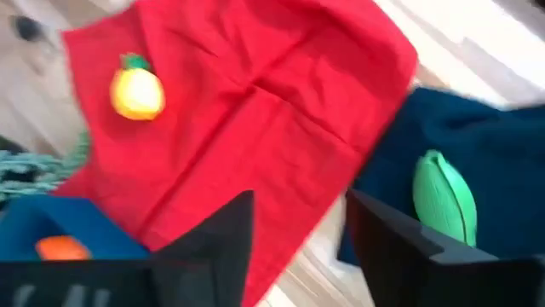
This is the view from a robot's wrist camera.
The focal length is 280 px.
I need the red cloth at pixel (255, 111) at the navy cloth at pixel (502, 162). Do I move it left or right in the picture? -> right
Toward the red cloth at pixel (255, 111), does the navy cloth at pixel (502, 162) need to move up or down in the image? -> up
